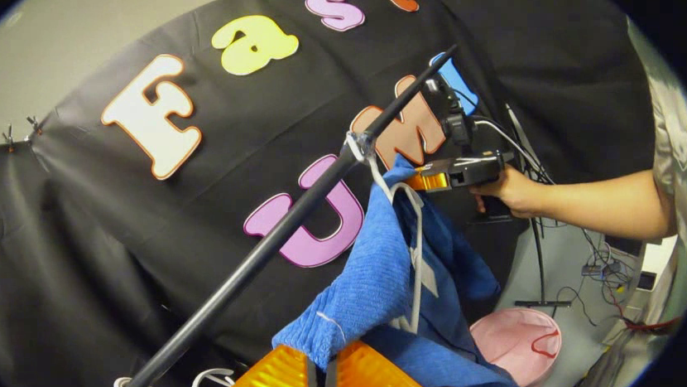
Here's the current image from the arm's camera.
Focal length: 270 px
For this image, determine the depth of the rail at pixel (282, 229). Answer in cm.

around 20.1 cm

The point at (327, 157) or the point at (194, 207): which one is farther away from the camera?

the point at (327, 157)

What's the camera depth reading for the point at (164, 301)? Answer in cm.

around 48.9 cm

